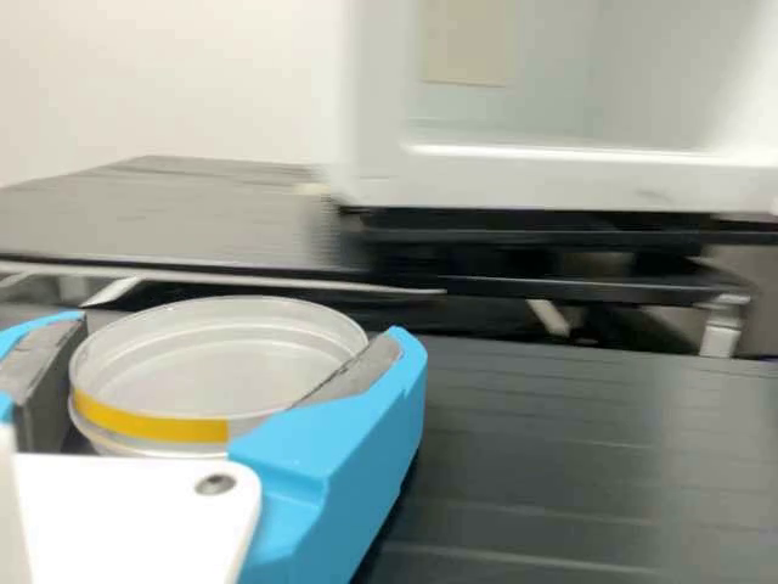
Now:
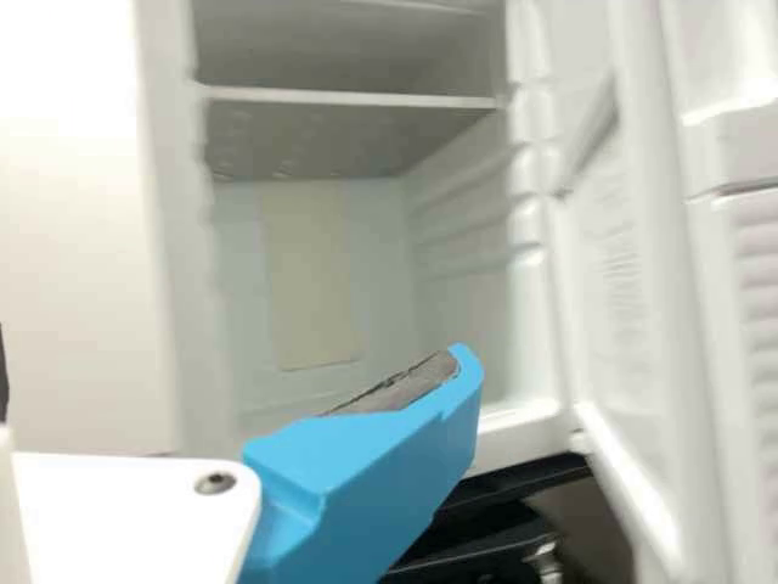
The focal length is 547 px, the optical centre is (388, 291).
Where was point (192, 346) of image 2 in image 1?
out of view
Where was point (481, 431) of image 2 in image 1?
[676, 163]
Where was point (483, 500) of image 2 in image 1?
[650, 240]
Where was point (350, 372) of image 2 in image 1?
[490, 101]
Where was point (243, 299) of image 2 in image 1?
out of view
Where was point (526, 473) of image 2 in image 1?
[707, 226]
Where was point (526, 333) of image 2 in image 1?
[760, 67]
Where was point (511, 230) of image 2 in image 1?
out of view
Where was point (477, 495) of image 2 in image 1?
[645, 232]
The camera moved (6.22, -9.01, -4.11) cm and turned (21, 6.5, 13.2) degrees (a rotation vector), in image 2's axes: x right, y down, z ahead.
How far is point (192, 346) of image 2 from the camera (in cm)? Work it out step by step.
In image 1: out of view, so can't triangulate
Depth by eye ≈ 35.7 cm
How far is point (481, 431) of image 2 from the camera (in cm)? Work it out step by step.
In image 1: (676, 163)
Lens distortion: small
With the camera's turn undone = (676, 163) rotated by (-21, -6.5, -13.2) degrees = (581, 315)
Shift in y = 315 - 431 = -116 px
Pixels from centre = 315 - 291 = 24 px
Depth = (focal length * move down - pixels from centre * move ahead) / shift = (547 * (-9.01) - 24 * (-4.11)) / (-116) = (-4928.47 - (-98.64)) / (-116) = -4829.83 / (-116) = 41.6 cm
